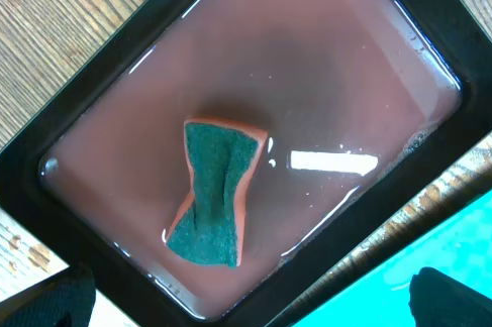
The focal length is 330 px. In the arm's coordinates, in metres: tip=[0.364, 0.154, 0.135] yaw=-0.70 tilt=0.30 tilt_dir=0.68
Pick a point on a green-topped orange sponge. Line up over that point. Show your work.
Green-topped orange sponge: pixel (217, 194)
Where the gripper would land: (242, 190)
Gap right in the picture ~ -0.016 m
Gap up in the picture ~ -0.001 m
Picture right, in the arm's axes = (cos(yaw), sin(yaw)) = (cos(-0.70), sin(-0.70)) = (0.765, -0.644)
Picture up, in the arm's axes = (-sin(yaw), cos(yaw)) = (0.644, 0.765)
Move = gap right * picture right + gap up * picture up = -0.016 * (0.765, -0.644) + (-0.001) * (0.644, 0.765) = (-0.013, 0.010) m
Target = tip + move = (0.364, 0.154) + (-0.013, 0.010) = (0.351, 0.164) m
Length of the move = sqrt((-0.013)**2 + 0.010**2) = 0.016 m
Already lined up (within 0.02 m)? 0.016 < 0.02, so yes
